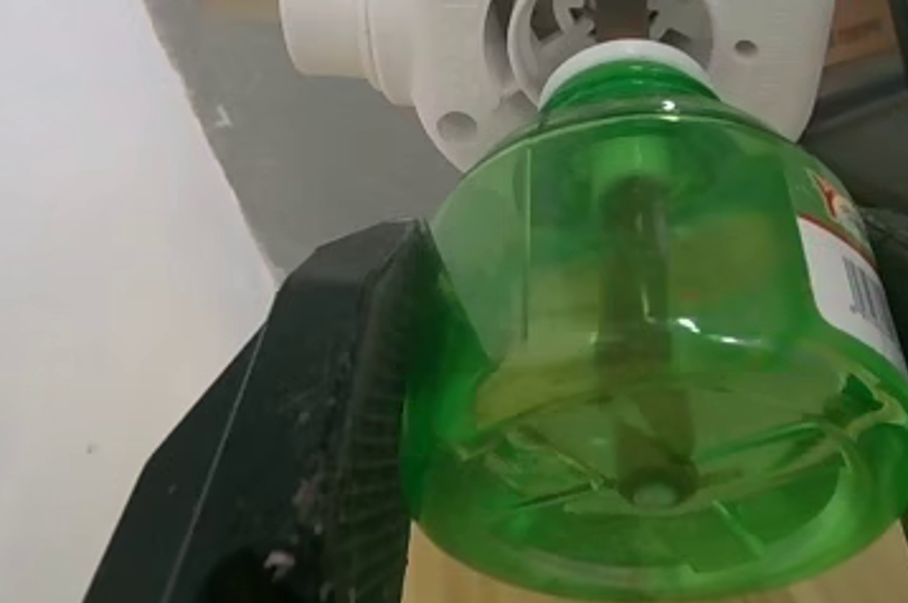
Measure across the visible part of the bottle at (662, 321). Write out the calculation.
True span ≈ 3.7 cm
Opposite edges: (432, 321), (888, 321)
Span in pixels = 888 − 432 = 456 px
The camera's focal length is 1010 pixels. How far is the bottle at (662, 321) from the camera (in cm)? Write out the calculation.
Depth = focal length × true span ÷ span in pixels = 1010 × 3.7 ÷ 456 = 8.2 cm
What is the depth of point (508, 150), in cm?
9.5
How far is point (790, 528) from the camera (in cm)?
8.7
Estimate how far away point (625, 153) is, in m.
0.089
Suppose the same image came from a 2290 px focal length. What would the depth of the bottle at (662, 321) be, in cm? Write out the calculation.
Depth = focal length × true span ÷ span in pixels = 2290 × 3.7 ÷ 456 = 18.6 cm
